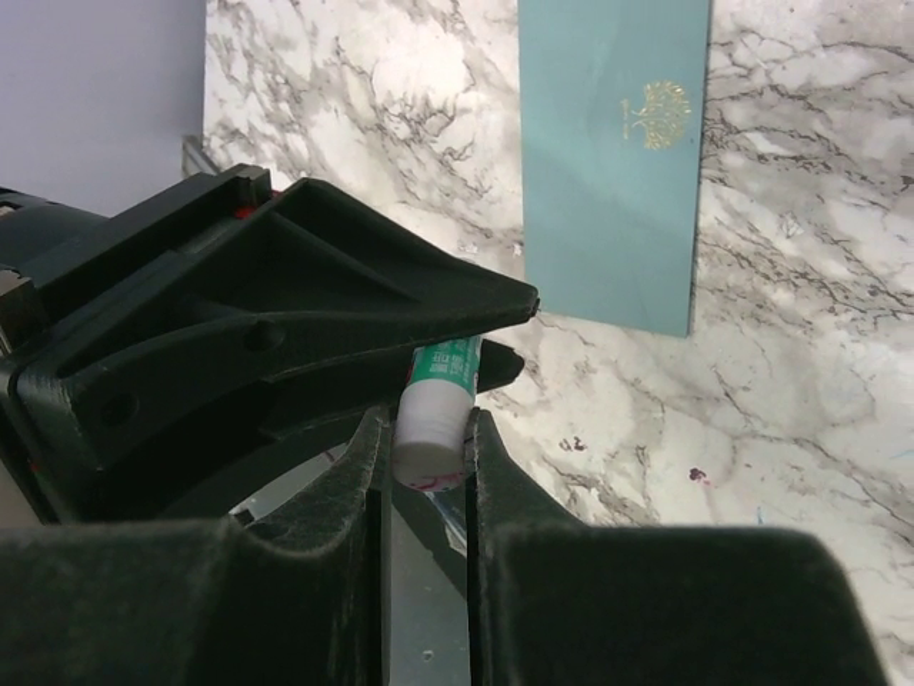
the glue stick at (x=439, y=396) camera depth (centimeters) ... 14.2
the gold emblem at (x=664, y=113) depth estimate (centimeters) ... 27.2
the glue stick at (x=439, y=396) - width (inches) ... 0.7
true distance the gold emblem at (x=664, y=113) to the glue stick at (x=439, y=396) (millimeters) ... 209
